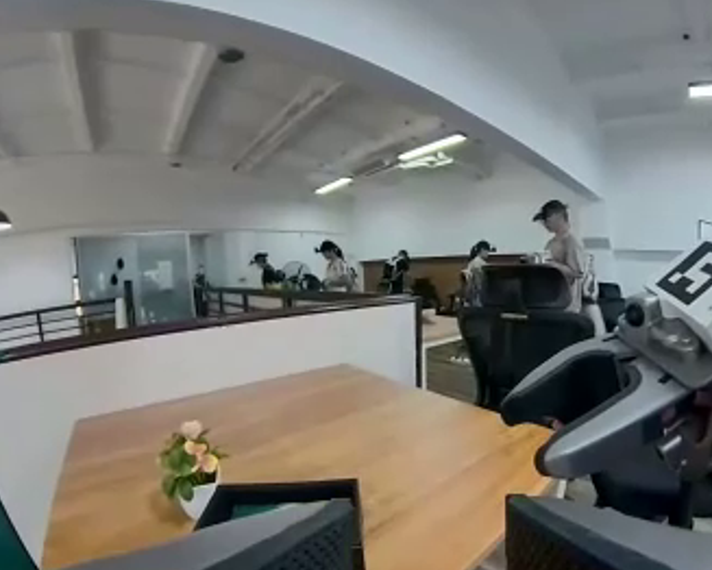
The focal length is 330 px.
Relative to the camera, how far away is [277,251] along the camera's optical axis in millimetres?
6065

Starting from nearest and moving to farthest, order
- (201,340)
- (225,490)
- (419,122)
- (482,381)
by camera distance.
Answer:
1. (225,490)
2. (201,340)
3. (482,381)
4. (419,122)

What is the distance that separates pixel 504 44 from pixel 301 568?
3065 millimetres

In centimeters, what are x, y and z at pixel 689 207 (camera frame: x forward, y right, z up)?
(256.1, 366.5, 104.7)

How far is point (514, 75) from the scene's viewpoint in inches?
86.98

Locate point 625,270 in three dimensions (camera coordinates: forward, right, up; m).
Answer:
(3.190, 3.247, 0.276)

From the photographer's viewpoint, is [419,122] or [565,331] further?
[419,122]

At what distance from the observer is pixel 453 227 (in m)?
5.06

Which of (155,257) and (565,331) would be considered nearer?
(565,331)

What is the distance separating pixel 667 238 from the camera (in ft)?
9.12

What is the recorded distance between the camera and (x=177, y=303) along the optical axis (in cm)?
558.5

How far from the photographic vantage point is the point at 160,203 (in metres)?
5.31

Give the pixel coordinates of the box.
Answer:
[360,540]

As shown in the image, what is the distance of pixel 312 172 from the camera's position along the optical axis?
240.07 inches

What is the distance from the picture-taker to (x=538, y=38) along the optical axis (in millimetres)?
2426

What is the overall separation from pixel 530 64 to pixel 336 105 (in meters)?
2.59

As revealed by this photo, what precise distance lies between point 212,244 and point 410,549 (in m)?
5.84

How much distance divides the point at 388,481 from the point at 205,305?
5.34m
